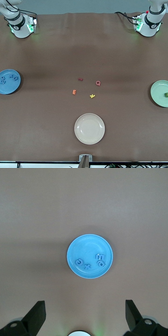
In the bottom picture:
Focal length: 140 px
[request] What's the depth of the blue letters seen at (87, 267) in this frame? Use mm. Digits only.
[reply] 615
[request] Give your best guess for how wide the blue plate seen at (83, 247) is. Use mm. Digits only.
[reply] 197
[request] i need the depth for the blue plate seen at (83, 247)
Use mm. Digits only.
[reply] 597
